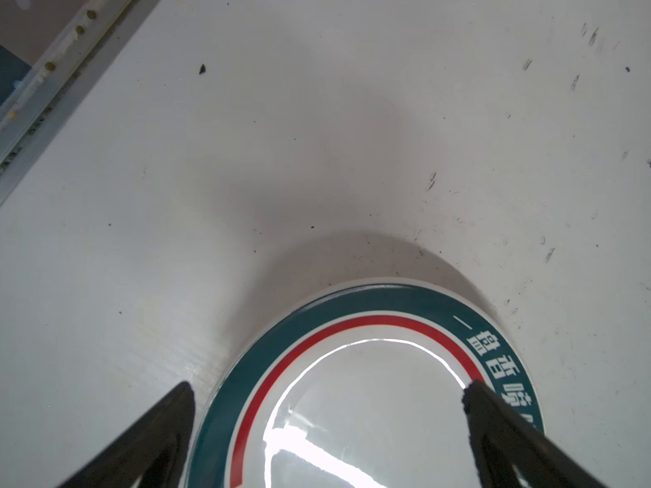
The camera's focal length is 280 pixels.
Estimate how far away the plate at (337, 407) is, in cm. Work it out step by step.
Physical size ~ 17.2 cm
Edge pixels: (221, 383), (531, 383)
Size in the image = 531 - 221 = 310 px
Distance from the camera = focal length * physical size / size in the image = 280 * 17.2 / 310 = 15.5 cm
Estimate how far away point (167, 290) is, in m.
0.149
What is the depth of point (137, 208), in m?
0.149
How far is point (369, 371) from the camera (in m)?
0.159
